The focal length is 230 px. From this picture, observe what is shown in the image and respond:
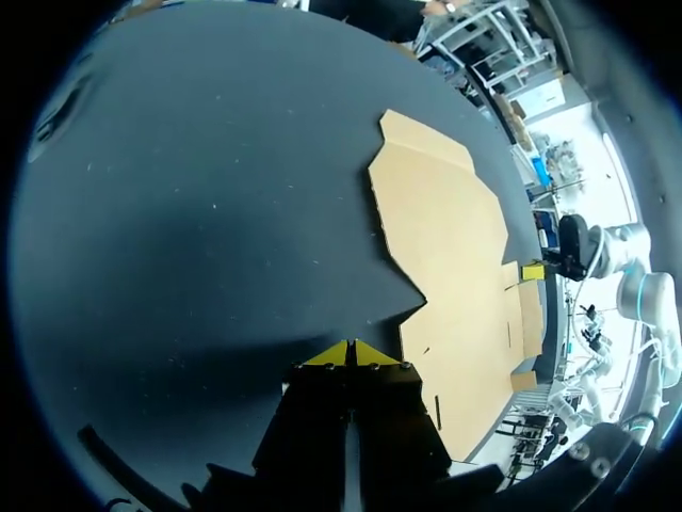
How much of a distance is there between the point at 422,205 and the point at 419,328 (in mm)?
106

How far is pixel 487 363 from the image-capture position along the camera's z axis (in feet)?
0.727

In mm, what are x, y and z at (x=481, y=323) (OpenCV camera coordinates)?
(150, 69, 219)

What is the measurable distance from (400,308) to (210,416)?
0.140 m

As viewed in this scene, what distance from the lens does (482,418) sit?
8.13 inches

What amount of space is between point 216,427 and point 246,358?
1.81 inches

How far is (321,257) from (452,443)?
0.804ft

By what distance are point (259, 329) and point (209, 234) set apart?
55mm

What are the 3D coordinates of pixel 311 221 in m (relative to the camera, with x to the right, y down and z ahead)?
(-0.023, -0.025, 0.130)

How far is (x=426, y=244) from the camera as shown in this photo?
0.182 m

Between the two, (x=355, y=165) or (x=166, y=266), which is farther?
(x=355, y=165)

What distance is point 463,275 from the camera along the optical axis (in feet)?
0.682

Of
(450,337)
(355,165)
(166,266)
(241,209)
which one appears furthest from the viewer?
(450,337)

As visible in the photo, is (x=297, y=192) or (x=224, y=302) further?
(x=297, y=192)

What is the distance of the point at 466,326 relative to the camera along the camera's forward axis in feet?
0.658

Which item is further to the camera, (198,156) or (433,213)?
(433,213)

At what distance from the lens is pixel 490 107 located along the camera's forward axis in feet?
3.057

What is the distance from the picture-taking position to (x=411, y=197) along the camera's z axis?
183 mm

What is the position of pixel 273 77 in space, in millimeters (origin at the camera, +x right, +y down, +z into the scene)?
(-64, -154, 130)

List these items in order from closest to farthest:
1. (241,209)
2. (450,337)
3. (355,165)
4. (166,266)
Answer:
(166,266) → (241,209) → (355,165) → (450,337)

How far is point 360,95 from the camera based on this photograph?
0.584 feet

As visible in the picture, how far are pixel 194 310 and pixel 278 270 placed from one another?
5.0cm

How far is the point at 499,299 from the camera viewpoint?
0.844 ft
